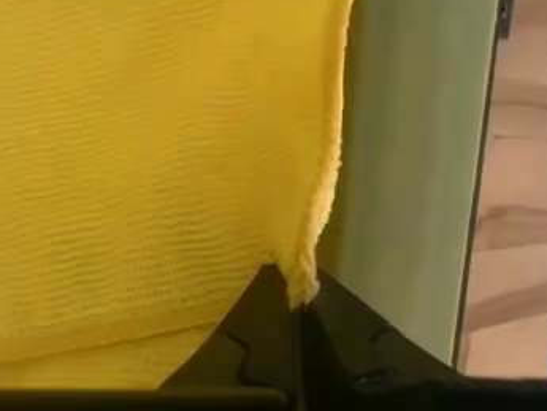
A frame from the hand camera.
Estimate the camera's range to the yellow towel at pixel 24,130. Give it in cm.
12.5cm.
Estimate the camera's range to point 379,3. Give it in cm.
16.9cm.
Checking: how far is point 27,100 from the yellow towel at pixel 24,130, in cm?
0.8cm.
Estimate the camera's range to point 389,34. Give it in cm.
16.9cm.
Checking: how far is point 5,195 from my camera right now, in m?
0.126m.
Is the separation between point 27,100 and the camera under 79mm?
No.
